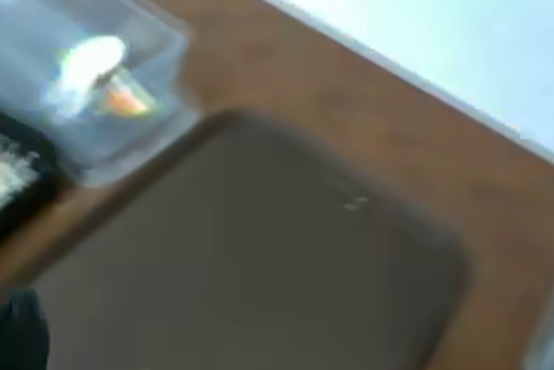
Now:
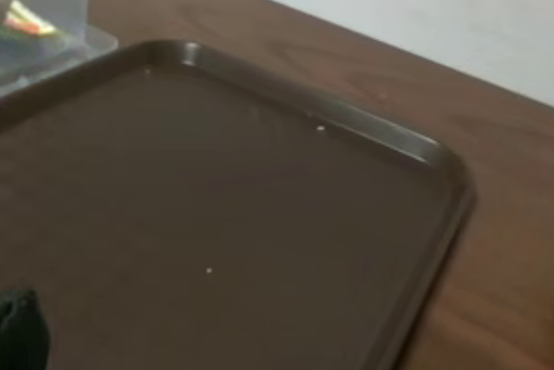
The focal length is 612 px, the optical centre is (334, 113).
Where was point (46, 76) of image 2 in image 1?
[144, 158]
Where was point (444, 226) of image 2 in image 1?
[435, 314]
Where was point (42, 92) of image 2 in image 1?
[142, 176]
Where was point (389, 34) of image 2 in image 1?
[428, 86]
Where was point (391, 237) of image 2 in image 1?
[393, 324]
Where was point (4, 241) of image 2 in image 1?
[124, 324]
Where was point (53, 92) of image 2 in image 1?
[150, 174]
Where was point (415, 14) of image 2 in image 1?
[452, 75]
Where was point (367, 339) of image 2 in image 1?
out of view
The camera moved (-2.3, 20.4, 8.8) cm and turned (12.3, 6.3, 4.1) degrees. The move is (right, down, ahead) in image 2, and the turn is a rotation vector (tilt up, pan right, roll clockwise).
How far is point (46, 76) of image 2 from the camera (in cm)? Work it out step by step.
Same point in image 1: (144, 158)
Lens distortion: small
With the camera's turn undone = (144, 158) rotated by (-12.3, -6.3, -4.1) degrees = (66, 317)
Parallax in y = 317 - 76 = 241 px
Pixels from centre = 317 - 113 = 204 px
Depth = (focal length · move down - pixels from centre · move ahead) / parallax = (612 · 20.4 - 204 · 8.8) / 241 = (12484.8 - 1795.2) / 241 = 10689.6 / 241 = 44.4 cm
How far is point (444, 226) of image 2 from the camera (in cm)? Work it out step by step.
Same point in image 1: (435, 314)
Lens distortion: small
With the camera's turn undone = (435, 314) rotated by (-12.3, -6.3, -4.1) degrees = (393, 463)
Parallax in y = 463 - 226 = 237 px
Pixels from centre = 463 - 113 = 350 px
Depth = (focal length · move down - pixels from centre · move ahead) / parallax = (612 · 20.4 - 350 · 8.8) / 237 = (12484.8 - 3080) / 237 = 9404.8 / 237 = 39.7 cm
